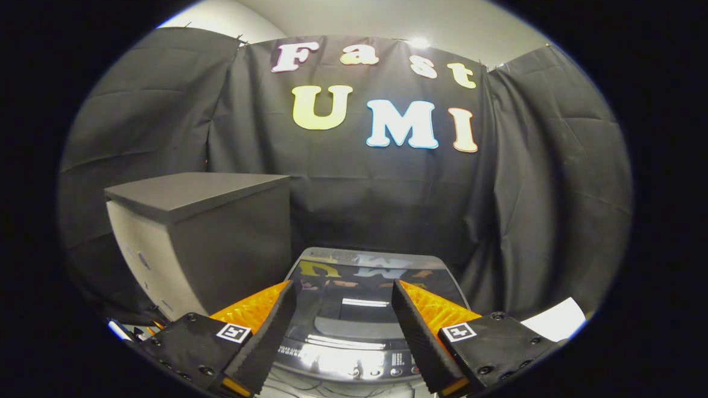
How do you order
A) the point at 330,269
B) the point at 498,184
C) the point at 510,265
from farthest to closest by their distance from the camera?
the point at 498,184
the point at 510,265
the point at 330,269

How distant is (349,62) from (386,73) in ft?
0.763

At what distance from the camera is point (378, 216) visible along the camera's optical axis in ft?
3.157

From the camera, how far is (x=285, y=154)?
931 mm

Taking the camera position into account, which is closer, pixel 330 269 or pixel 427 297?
pixel 427 297

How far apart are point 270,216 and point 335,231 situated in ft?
2.147

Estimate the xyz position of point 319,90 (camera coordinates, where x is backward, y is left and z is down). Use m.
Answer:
(-0.913, 0.182, -0.679)

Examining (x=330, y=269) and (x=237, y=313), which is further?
(x=330, y=269)

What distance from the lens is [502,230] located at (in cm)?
72.7

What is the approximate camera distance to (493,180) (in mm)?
858

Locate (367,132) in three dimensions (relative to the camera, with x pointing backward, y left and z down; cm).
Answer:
(-94.3, -7.0, -38.5)

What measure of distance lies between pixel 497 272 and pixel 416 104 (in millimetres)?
1067

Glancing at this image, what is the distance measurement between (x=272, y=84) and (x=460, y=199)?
127.0cm

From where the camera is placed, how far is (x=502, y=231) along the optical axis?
2.383 feet

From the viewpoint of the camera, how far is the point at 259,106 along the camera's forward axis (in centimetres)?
86.2

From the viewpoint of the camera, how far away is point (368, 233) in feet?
3.189

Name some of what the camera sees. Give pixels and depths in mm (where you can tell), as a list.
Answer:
- grey cabinet (198,236)
- white sheet (553,320)
- washing machine lid (372,284): 375 mm
- square black-and-white marker tag (233,332): 56 mm

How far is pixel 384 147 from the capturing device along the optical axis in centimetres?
94.3
